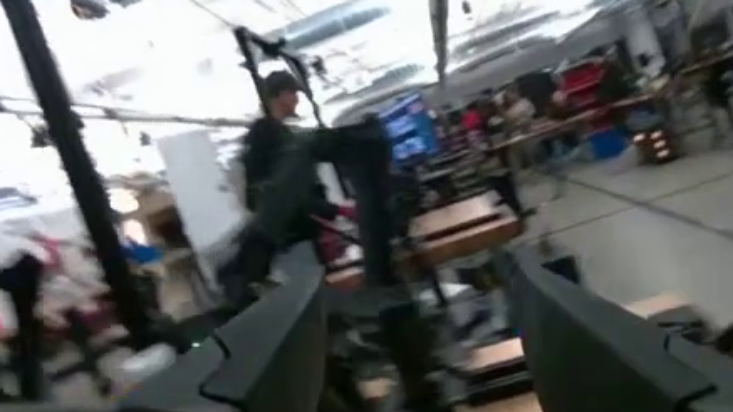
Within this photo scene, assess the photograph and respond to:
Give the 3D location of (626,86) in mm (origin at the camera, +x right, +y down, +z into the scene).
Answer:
(2856, -1319, 5857)

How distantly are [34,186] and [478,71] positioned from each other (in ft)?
15.272

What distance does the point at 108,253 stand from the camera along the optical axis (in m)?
0.793

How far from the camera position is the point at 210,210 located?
6.255 m

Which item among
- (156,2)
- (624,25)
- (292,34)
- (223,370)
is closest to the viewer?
(223,370)

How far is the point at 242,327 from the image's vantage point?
3.00 inches

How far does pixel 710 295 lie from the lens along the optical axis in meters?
2.707

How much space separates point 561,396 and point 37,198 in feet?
19.752

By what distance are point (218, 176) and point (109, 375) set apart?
244.5 cm

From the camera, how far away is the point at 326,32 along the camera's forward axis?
17.625ft

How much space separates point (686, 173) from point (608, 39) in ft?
5.489

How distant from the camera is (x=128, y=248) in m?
0.812

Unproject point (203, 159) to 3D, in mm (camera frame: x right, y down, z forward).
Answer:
(-1878, -536, 6295)

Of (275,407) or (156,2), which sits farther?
(156,2)

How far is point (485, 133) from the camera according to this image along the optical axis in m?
6.051

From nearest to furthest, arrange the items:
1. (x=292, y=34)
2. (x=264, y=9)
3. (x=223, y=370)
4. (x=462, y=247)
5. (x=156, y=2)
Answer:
(x=223, y=370), (x=462, y=247), (x=156, y=2), (x=264, y=9), (x=292, y=34)

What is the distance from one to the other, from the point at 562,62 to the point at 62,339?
5685 mm

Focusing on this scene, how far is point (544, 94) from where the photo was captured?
5957 millimetres

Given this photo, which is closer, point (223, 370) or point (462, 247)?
point (223, 370)

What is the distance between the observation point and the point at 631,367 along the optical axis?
68 millimetres

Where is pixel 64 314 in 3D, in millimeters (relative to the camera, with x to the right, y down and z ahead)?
(-2709, 969, 4910)

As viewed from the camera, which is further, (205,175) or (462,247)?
(205,175)

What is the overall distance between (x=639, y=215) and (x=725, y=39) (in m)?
2.350
